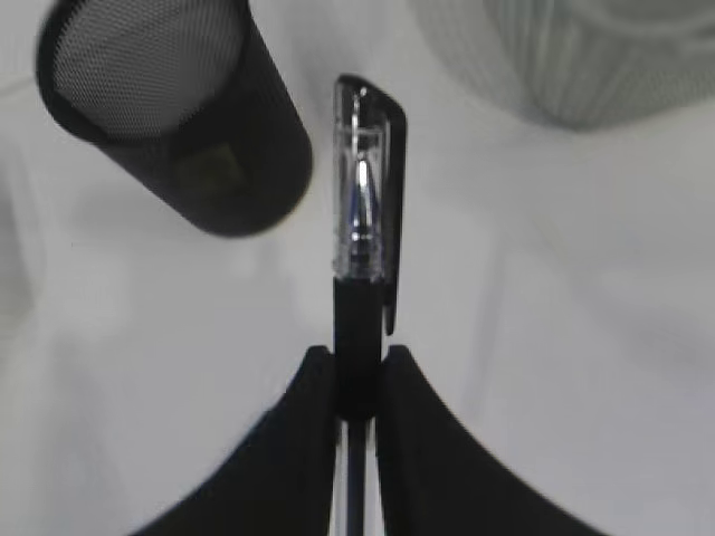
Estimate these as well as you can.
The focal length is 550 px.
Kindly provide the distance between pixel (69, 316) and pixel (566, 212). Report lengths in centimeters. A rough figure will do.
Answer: 26 centimeters
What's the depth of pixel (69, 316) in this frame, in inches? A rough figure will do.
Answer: 12 inches
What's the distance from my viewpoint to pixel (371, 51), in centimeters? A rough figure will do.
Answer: 32 centimeters
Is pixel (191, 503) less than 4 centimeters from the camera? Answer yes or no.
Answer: no
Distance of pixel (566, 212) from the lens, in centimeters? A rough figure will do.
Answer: 27 centimeters
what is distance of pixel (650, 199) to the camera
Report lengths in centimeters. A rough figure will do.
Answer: 27 centimeters
